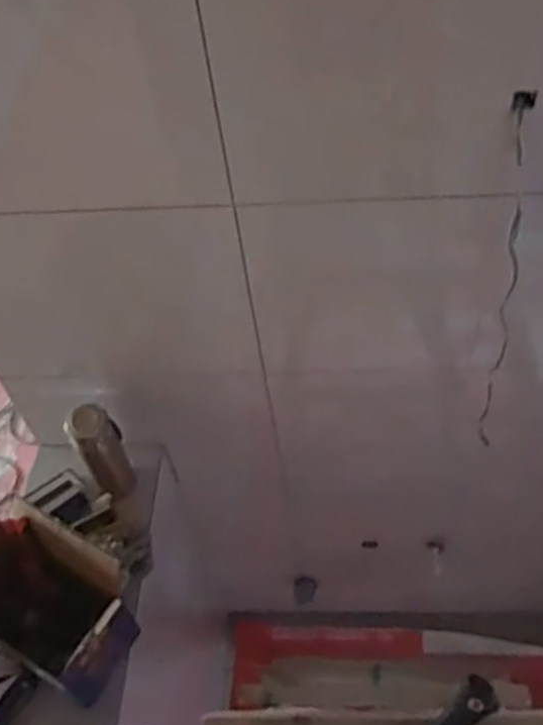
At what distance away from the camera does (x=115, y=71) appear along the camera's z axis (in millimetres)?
1386

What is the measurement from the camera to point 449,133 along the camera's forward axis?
74.75 inches

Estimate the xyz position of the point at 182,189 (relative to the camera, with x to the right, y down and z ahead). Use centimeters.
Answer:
(-19.1, -37.5, 158.6)

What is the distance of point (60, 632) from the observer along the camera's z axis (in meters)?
1.284

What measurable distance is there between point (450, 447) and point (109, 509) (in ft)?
3.049

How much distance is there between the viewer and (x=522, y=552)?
199.9cm

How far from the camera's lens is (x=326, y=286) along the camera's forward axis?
1898mm

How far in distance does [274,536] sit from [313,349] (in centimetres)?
49.2

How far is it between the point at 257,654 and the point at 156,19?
62.69 inches

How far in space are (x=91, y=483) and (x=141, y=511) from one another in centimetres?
10.9

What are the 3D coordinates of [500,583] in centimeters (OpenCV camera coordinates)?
(57.9, 54.0, 201.8)

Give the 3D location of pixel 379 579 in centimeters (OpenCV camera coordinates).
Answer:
(28.0, 53.7, 205.2)

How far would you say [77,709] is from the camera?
4.146 ft

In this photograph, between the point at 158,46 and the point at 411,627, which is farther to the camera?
the point at 411,627

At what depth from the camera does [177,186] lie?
1576 mm

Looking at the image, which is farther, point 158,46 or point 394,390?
point 394,390

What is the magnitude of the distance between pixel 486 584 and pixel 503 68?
1.300m

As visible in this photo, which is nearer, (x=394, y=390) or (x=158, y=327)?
(x=158, y=327)

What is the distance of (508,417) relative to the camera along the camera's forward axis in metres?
1.953

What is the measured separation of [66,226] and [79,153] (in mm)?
143

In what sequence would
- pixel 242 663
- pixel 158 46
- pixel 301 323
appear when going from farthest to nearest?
pixel 242 663 > pixel 301 323 > pixel 158 46

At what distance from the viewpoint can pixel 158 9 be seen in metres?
1.385

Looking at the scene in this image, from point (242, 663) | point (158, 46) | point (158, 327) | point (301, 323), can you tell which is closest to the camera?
point (158, 46)
